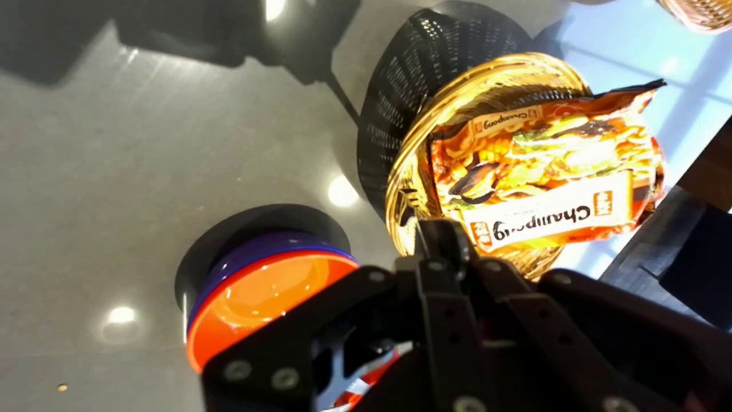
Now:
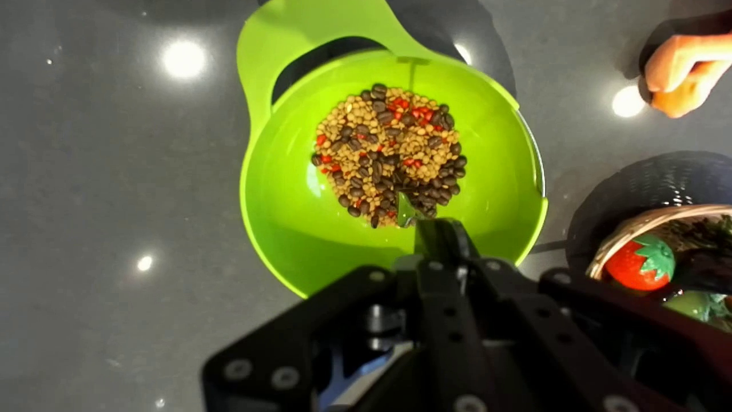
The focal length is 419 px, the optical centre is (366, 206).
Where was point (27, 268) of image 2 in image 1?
out of view
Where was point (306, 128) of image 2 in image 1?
out of view
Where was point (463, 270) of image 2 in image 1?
on the gripper
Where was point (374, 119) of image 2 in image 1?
out of view
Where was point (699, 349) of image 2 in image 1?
on the gripper
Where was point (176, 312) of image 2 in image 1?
out of view
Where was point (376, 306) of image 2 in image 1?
on the gripper
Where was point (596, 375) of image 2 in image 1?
on the gripper
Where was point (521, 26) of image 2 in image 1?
out of view
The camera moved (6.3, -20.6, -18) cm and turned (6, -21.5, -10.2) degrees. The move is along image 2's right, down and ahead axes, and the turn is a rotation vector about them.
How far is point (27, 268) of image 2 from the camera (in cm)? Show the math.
Match in image 1: out of view, so can't triangulate
Estimated depth ~ 39.8 cm
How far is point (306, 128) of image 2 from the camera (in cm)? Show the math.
Match in image 1: out of view, so can't triangulate
Estimated depth ~ 30.4 cm
